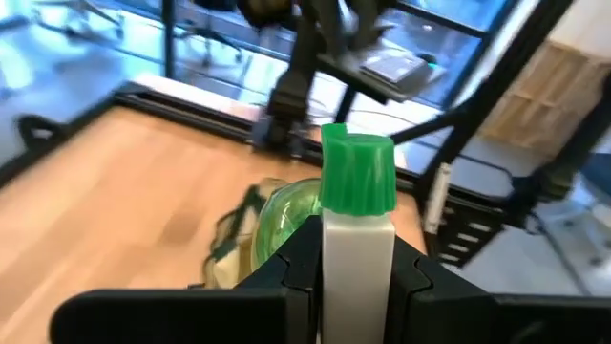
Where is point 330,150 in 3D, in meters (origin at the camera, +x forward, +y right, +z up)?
(0.072, 0.005, 0.006)

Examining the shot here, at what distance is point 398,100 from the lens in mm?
1033

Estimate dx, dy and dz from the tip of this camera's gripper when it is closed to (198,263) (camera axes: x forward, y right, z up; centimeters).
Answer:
(35.2, -17.5, -11.3)

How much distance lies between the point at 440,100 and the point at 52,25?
3730 millimetres

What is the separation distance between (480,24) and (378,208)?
366.0 cm

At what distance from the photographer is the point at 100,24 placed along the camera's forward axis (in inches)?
108.31

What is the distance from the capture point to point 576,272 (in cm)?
205.0

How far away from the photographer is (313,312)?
6.4cm

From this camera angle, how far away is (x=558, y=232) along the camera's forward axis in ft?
7.698

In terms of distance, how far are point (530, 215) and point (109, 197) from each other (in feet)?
2.937

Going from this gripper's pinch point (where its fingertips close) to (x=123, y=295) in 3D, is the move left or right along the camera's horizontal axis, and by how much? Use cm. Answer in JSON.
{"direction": "left", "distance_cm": 3.1}

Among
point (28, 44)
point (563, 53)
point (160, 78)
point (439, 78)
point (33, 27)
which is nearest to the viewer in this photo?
point (160, 78)

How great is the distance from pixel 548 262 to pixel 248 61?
292.0 centimetres

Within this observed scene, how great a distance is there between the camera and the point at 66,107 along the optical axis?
1.872m

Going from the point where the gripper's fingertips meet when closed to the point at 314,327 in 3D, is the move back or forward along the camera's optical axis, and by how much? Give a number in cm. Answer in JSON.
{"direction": "back", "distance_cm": 3.9}

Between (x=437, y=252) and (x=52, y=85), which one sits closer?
(x=437, y=252)

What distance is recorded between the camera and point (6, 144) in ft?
4.913

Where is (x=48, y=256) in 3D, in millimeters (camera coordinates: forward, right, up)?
(407, -346, -108)

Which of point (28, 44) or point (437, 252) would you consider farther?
point (28, 44)

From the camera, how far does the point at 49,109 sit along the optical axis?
5.953ft

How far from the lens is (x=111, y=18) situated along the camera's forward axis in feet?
9.091

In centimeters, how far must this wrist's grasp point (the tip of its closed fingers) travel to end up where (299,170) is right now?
58.7

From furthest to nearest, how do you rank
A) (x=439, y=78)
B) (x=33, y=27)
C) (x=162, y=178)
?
(x=33, y=27) → (x=439, y=78) → (x=162, y=178)

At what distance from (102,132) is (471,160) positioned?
2935 millimetres

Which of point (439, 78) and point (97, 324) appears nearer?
point (97, 324)

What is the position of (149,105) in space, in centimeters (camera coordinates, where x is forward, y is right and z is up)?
(68.8, -35.6, 15.6)

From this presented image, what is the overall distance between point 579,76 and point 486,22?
3.179 ft
